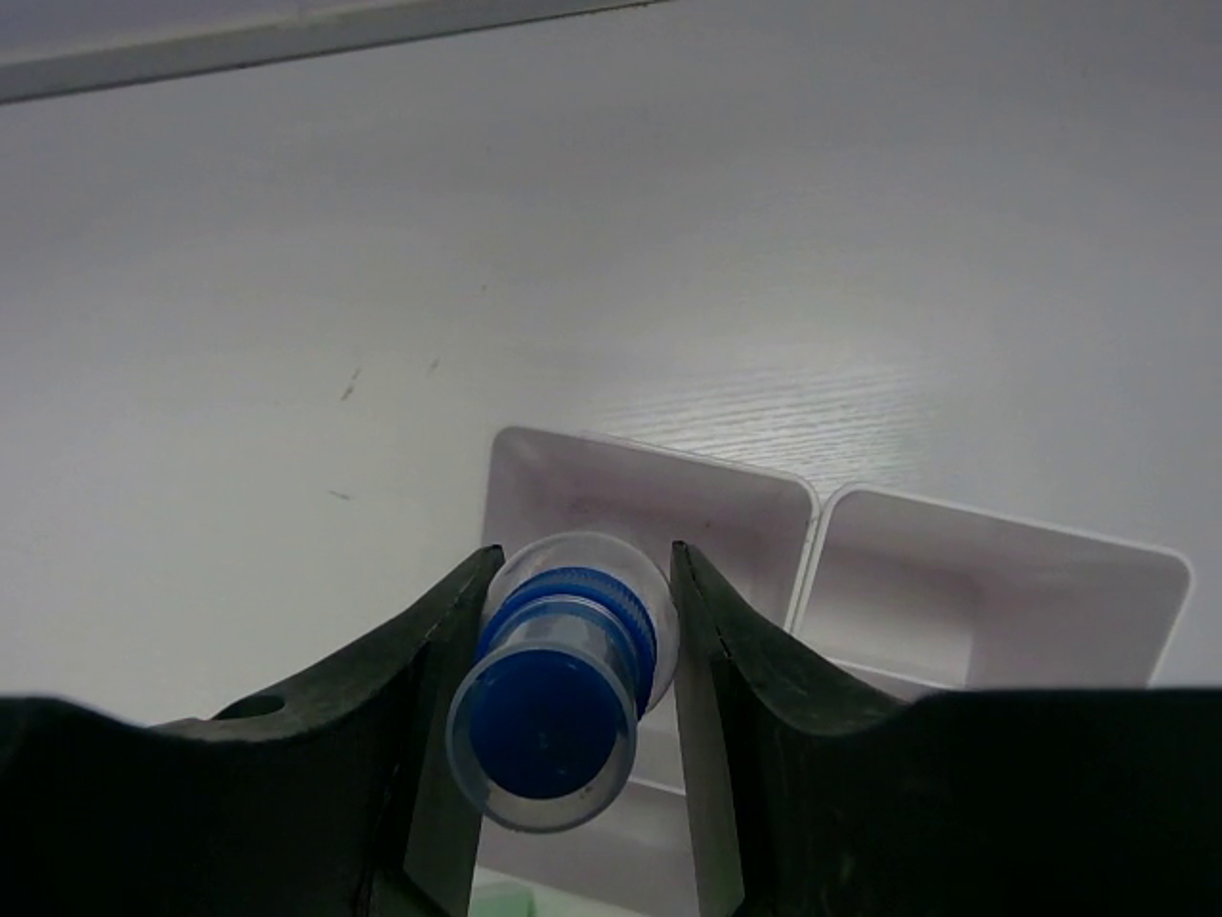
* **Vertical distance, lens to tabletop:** 0.34 m.
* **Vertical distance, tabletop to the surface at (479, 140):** 0.00 m.
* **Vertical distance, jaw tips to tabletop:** 0.19 m.
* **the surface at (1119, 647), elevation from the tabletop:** 0.11 m.
